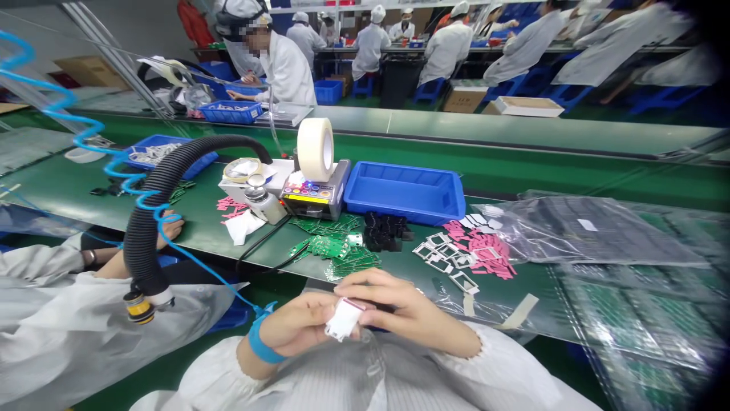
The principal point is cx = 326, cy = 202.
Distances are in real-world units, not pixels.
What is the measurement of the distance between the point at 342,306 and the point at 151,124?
4.829 ft

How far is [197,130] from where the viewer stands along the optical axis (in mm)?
1054

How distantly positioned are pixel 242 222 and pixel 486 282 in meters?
0.53

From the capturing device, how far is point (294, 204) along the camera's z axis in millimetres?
369

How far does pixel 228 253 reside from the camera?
390mm

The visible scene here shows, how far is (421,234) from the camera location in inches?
15.89

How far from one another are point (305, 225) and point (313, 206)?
0.09m

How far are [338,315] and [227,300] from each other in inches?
28.83

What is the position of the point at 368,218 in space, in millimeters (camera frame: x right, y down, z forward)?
(99, 50, 416)

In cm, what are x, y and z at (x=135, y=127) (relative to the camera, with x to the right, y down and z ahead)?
(-111.7, -58.9, 103.6)

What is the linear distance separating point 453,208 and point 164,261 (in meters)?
0.97

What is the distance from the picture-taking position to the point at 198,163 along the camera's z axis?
58.5 cm

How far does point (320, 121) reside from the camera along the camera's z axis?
0.26 m

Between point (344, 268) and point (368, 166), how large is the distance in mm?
340

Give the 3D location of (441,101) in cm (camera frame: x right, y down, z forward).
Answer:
(214.9, -248.8, 329.4)

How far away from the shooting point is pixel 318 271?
13.81 inches

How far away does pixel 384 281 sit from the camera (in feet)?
0.69

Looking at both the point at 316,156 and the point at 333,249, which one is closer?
the point at 316,156

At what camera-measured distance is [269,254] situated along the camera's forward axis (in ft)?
1.81
